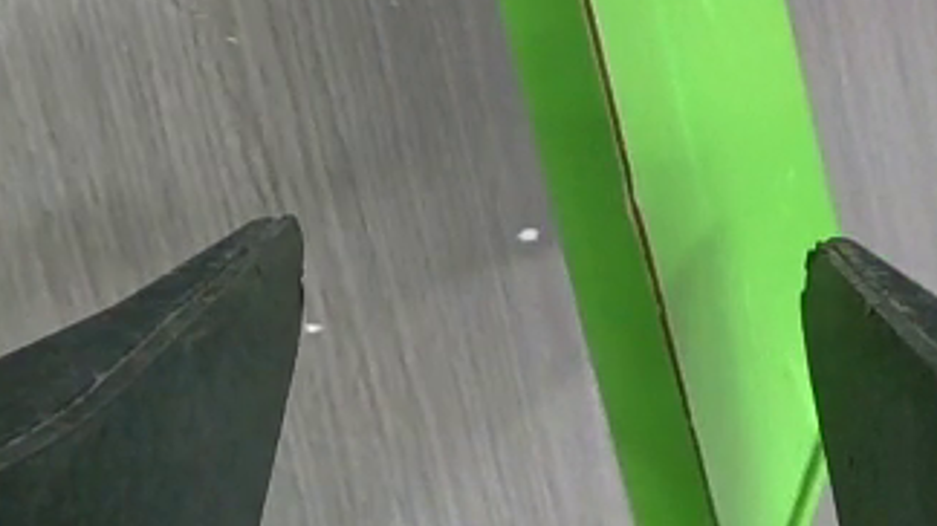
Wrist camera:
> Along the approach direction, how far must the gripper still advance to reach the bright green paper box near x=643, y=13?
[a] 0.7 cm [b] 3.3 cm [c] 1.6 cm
b
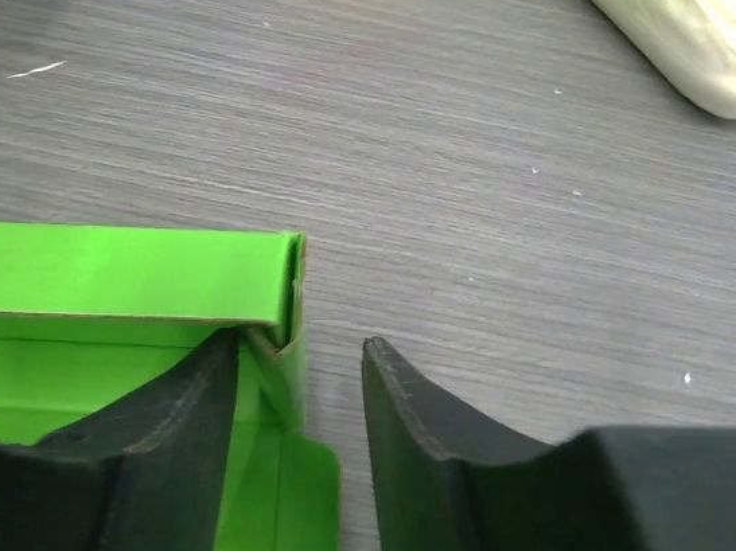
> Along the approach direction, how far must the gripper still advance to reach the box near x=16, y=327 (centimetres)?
1.8 cm
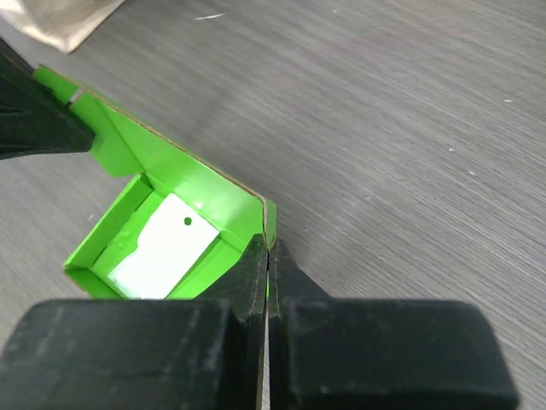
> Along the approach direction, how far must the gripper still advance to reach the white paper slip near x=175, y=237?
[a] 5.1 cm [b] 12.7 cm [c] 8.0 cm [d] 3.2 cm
a
